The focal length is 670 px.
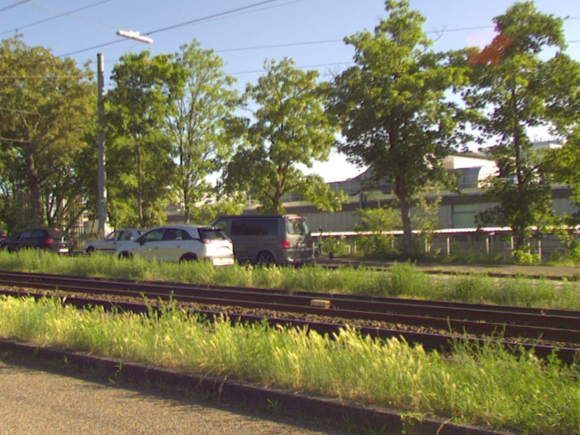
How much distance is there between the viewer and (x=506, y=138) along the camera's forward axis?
29182 mm

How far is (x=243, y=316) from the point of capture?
1013 cm

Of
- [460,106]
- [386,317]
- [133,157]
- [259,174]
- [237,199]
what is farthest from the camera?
[237,199]

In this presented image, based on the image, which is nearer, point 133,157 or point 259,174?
point 259,174

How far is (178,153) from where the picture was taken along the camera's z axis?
1582 inches

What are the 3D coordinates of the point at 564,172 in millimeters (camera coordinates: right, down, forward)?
(10343, -1712, 27995)

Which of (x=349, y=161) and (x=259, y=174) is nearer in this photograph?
(x=349, y=161)

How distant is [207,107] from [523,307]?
3123 centimetres

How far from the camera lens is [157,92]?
34.5 meters

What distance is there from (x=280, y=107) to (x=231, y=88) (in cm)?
591

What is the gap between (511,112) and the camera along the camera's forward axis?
92.7 ft

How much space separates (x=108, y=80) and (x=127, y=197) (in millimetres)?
9331

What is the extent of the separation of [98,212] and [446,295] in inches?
1312

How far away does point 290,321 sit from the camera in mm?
9785

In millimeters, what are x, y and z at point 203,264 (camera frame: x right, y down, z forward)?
(-2106, 1108, 16084)

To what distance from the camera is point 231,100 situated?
36.0 m

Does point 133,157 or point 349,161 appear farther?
point 133,157

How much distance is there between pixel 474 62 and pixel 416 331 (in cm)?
2168

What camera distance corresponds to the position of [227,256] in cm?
1937

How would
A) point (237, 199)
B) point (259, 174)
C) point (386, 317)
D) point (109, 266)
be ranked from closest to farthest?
point (386, 317) → point (109, 266) → point (259, 174) → point (237, 199)

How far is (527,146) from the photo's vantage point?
2897 cm

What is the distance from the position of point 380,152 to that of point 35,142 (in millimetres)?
22890

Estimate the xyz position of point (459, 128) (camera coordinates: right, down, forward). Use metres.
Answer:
(6.40, -3.34, 27.41)
